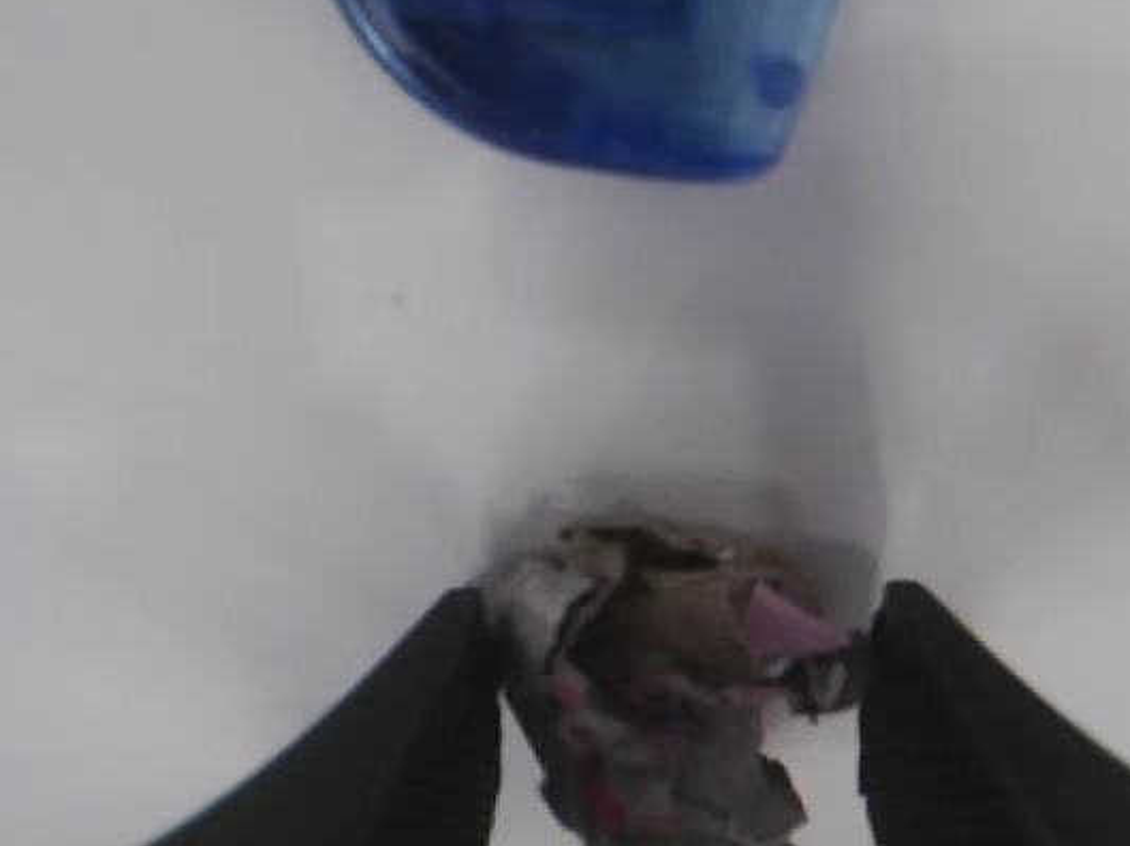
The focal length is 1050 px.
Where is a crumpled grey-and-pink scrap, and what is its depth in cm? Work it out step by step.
Location: (680, 748)
Opposite edges: (539, 760), (864, 641)
Apparent span = sqrt((864 - 539)**2 + (760 - 641)**2) = 346 px
Actual span ~ 3.4 cm
Depth = focal length * actual span / apparent span = 1050 * 3.4 / 346 = 10.3 cm
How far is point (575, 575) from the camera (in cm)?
10.5
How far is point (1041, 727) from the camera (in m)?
0.085
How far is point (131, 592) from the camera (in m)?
0.121
